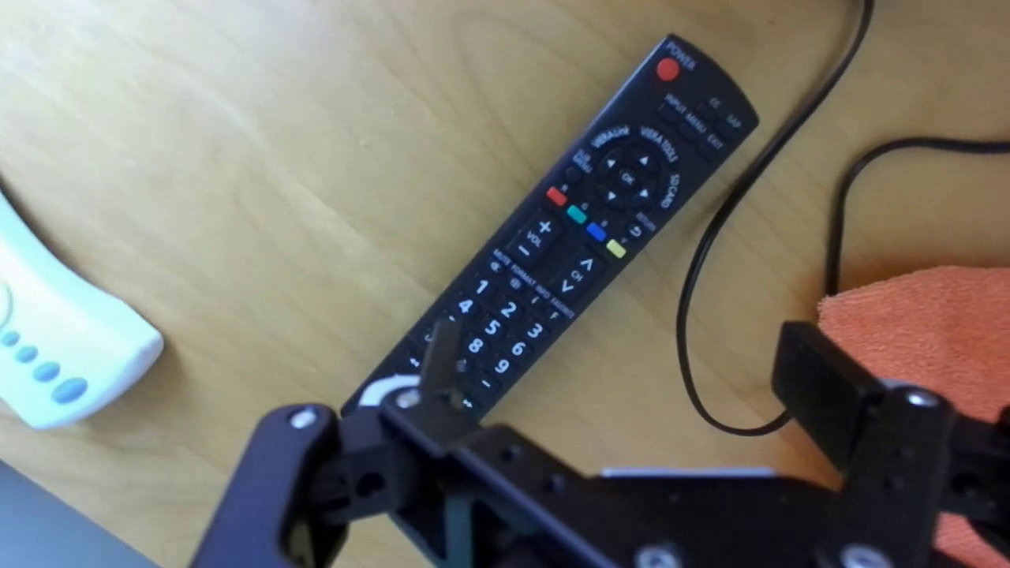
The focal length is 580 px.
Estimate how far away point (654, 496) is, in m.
0.090
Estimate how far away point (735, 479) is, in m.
0.096
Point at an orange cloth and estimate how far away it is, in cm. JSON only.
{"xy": [920, 324], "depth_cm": 23.8}
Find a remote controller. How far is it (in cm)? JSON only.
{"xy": [678, 117], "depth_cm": 21.5}
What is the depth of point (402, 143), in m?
0.240
